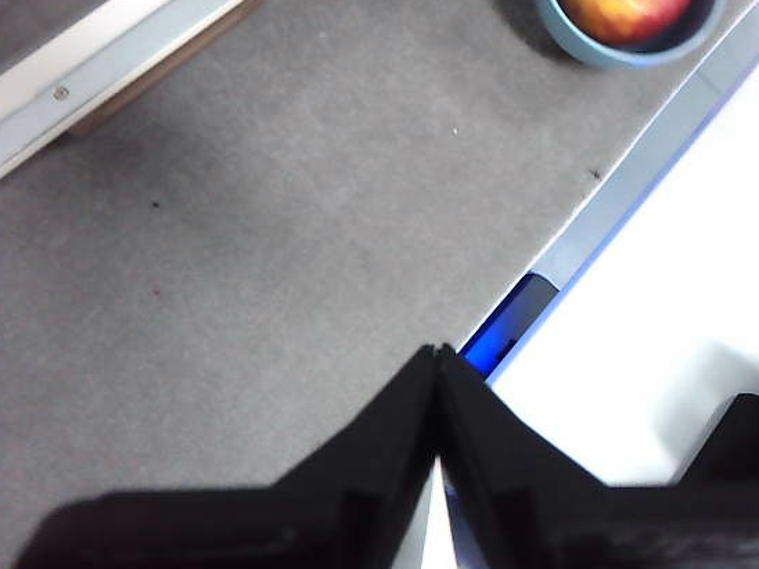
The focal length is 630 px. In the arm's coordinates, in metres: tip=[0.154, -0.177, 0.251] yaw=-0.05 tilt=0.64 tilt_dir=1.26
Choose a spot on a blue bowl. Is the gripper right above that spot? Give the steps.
Blue bowl: pixel (568, 35)
Spot straight below the gripper: (356, 399)
Offset right in the picture ≈ 0.123 m
Offset up in the picture ≈ 0.220 m
Picture right, in the arm's axes = (cos(yaw), sin(yaw)) = (cos(-0.05), sin(-0.05)) = (0.999, -0.050)
Picture up, in the arm's axes = (-sin(yaw), cos(yaw)) = (0.050, 0.999)
Move = offset right × picture right + offset up × picture up = 0.123 × (0.999, -0.050) + 0.220 × (0.050, 0.999) = (0.134, 0.214) m
Goal = tip + move = (0.154, -0.177) + (0.134, 0.214) = (0.288, 0.037) m
Distance to move = √(0.134² + 0.214²) = 0.252 m
Lined up (within 0.02 m)? 0.252 ≥ 0.02, so no
